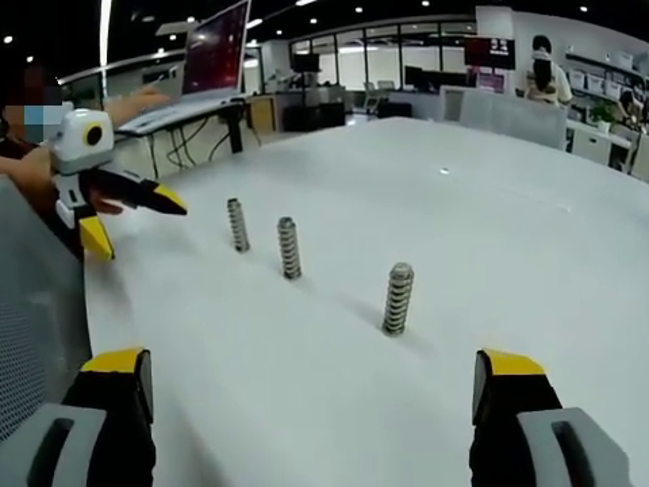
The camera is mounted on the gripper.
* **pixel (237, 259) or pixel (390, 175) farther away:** Pixel (390, 175).
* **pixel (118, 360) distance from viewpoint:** 0.074 meters.
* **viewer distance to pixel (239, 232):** 0.289 meters.
